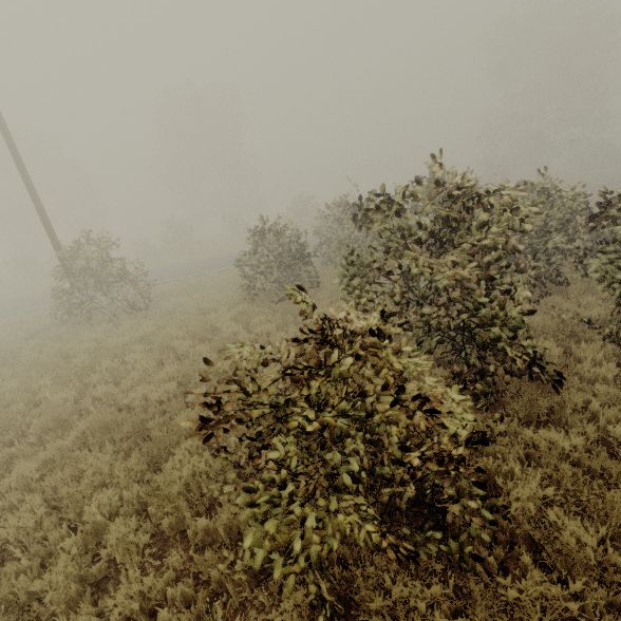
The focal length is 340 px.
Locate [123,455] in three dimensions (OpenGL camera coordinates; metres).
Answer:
(-3.02, -2.35, -5.58)

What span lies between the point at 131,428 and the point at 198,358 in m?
2.64

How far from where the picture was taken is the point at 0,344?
42.4 ft

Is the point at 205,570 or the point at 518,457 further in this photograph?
the point at 518,457

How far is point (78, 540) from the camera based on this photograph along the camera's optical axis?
4389mm

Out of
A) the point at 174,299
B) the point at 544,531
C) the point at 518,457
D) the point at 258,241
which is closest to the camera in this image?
the point at 544,531

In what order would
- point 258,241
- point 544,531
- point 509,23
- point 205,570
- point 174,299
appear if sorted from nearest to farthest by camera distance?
point 544,531
point 205,570
point 258,241
point 174,299
point 509,23

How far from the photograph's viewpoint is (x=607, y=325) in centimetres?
710

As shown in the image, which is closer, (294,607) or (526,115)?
(294,607)

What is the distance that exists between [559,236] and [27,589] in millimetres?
10877

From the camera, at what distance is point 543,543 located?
328 centimetres

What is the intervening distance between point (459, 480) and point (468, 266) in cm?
286

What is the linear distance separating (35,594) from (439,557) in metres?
4.57

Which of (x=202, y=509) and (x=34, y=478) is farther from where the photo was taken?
(x=34, y=478)

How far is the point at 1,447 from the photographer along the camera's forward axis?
6541 millimetres

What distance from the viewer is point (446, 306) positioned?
4.84 m

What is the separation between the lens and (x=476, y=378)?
5.42 m

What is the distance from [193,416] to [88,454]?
1.62 metres

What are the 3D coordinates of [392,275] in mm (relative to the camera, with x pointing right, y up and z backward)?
(1102, 473, -4488)

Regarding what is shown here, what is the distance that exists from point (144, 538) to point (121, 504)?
1058 mm

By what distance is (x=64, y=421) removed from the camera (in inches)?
273
